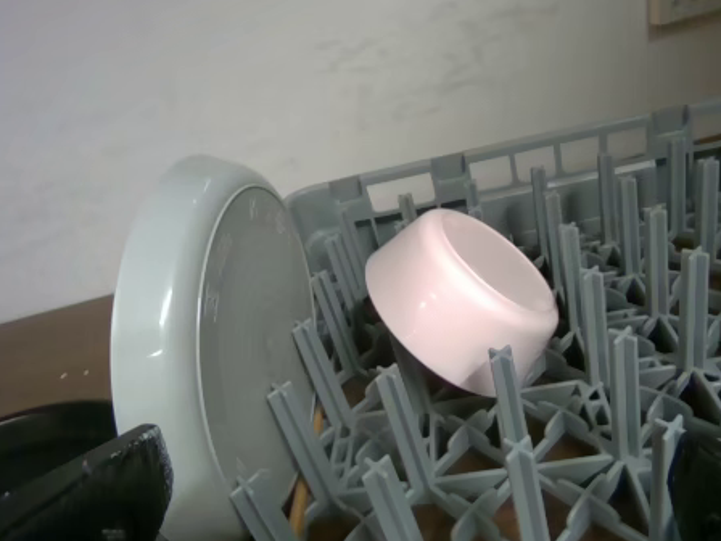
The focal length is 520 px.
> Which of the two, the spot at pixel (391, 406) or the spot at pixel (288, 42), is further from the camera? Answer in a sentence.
The spot at pixel (288, 42), it's more distant.
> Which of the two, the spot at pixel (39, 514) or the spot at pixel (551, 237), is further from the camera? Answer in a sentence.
The spot at pixel (551, 237), it's more distant.
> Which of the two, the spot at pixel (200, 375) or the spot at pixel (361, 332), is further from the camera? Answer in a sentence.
The spot at pixel (361, 332), it's more distant.
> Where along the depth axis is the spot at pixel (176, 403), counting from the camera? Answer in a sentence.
It's roughly 0.215 metres from the lens.
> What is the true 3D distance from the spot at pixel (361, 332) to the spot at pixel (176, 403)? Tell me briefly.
Just about 0.210 metres.
